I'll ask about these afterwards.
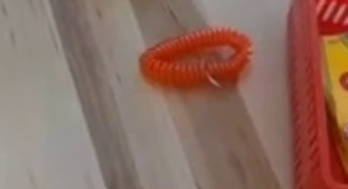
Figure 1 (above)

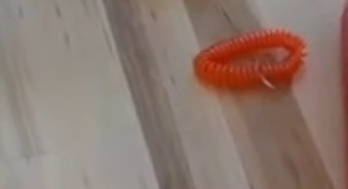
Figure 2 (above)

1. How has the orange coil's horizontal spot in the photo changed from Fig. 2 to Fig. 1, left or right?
left
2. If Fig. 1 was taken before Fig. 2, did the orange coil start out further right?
no
